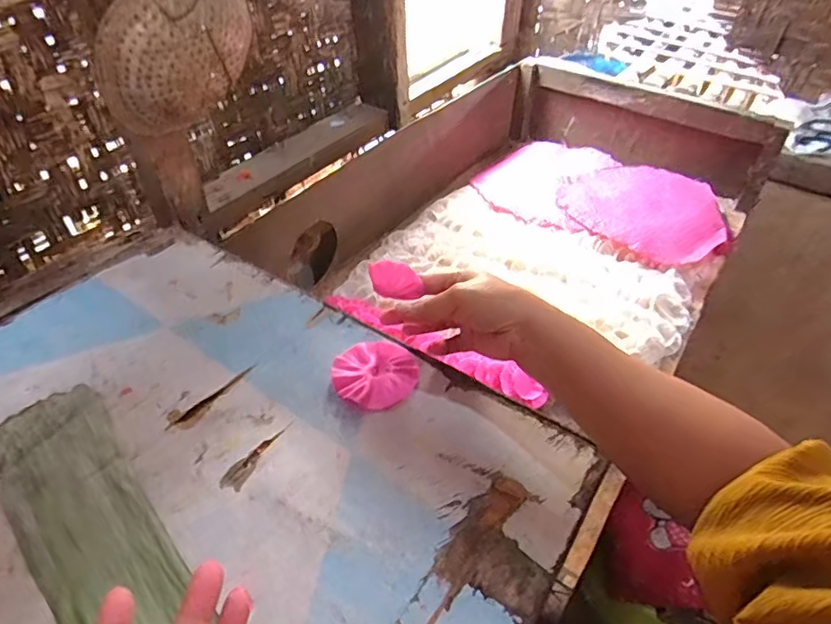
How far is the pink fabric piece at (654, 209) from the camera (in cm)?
107.7
